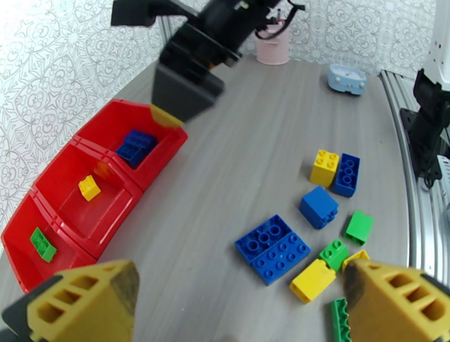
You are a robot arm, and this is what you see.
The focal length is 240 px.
I'm trying to figure out which is farther from the gripper's fingertips, the green lego located at <356, 233> or the yellow brick located at <316, 277>. Which is it?
green lego
In the wrist camera image, does the green lego located at <356, 233> need to be moved right or left to be at the blue brick located at <270, 248>?
left
do the fingertips undershoot the blue brick located at <270, 248> when the gripper goes 9.4 inches forward?
Nope.
